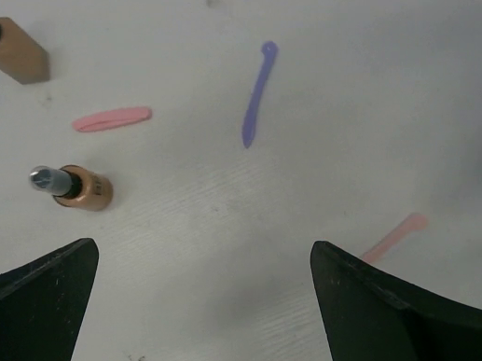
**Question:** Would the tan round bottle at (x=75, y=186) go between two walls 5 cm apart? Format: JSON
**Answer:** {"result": true}

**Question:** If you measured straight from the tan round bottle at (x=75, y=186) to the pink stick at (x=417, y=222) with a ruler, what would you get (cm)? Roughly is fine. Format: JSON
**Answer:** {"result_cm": 30}

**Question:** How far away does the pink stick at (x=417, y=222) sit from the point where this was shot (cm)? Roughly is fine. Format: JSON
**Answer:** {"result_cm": 33}

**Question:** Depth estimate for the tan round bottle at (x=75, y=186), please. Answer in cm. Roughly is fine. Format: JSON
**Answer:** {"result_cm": 29}

